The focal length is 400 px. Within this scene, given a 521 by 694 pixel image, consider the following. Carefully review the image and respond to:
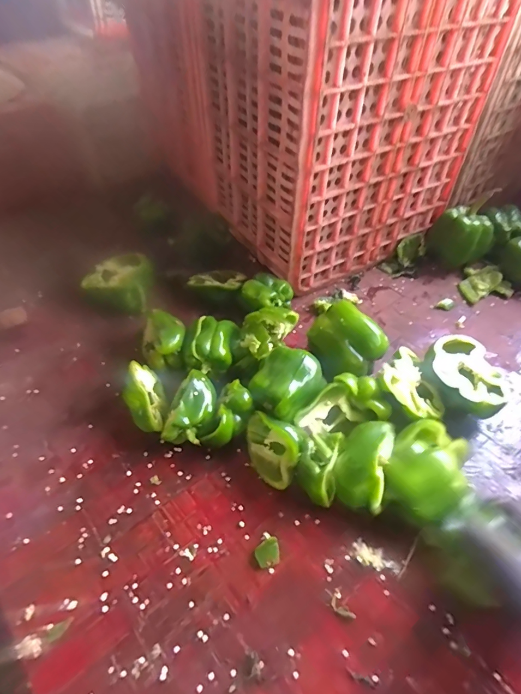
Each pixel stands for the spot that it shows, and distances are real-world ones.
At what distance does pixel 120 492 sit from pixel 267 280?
1.176 ft

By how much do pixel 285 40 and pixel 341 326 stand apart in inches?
13.39

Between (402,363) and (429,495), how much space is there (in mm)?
163

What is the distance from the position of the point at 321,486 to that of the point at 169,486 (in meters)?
0.171

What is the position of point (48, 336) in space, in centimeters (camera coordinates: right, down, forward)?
(-33.4, -1.6, 63.1)

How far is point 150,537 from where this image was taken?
0.407 meters

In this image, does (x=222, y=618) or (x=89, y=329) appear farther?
(x=89, y=329)

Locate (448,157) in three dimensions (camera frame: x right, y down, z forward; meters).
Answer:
(0.319, -0.321, 0.678)

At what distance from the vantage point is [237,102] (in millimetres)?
617

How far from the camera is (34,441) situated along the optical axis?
1.613ft

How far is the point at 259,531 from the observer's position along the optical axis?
411mm

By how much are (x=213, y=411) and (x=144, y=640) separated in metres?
0.221

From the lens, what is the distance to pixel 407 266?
0.735 metres

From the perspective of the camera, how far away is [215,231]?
765 mm

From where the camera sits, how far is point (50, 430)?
50.3cm

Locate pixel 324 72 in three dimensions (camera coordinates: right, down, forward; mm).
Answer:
(71, -303, 443)

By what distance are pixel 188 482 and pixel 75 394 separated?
218 millimetres

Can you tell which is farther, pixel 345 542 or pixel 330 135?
pixel 330 135

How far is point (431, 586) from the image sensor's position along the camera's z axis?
1.235 ft

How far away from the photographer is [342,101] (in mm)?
484

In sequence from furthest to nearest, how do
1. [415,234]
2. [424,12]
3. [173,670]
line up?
[415,234] → [424,12] → [173,670]

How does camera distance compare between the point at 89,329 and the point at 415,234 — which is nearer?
the point at 89,329

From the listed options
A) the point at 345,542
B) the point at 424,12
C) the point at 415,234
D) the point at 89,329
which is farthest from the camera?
the point at 415,234
